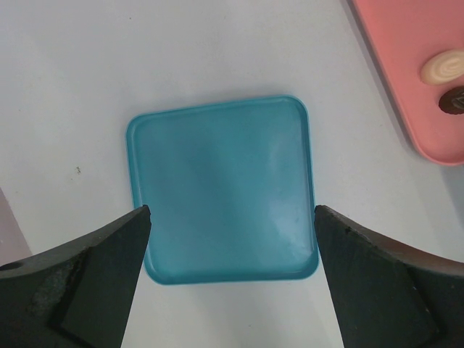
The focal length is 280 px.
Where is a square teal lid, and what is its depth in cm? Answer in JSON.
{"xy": [221, 174], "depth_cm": 29.2}
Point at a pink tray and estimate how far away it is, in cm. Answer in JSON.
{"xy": [408, 30], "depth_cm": 25.1}
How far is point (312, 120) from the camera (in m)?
0.275
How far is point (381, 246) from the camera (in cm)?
8.8
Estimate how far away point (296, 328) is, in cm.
30.9
